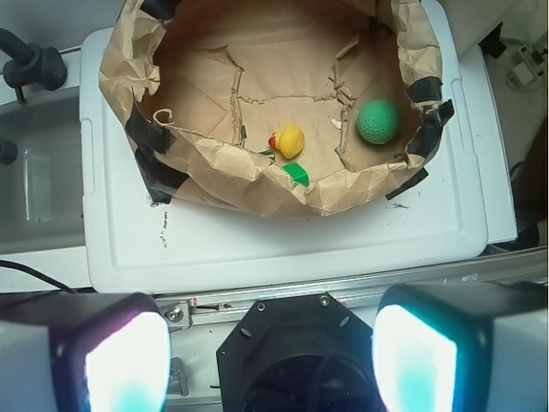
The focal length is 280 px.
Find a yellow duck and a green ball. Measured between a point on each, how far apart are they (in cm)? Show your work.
Yellow duck: pixel (288, 141), depth: about 27.4 cm
Green ball: pixel (378, 122), depth: about 25.8 cm
Offset across the image: about 8.4 cm
Depth offset = 27.4 - 25.8 = 1.6 cm
Distance = sqrt(offset across the image^2 + depth offset^2) = sqrt(8.4^2 + 1.6^2) = 8.6 cm
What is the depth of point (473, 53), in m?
0.301
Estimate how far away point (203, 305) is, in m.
0.285
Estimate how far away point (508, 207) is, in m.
0.285
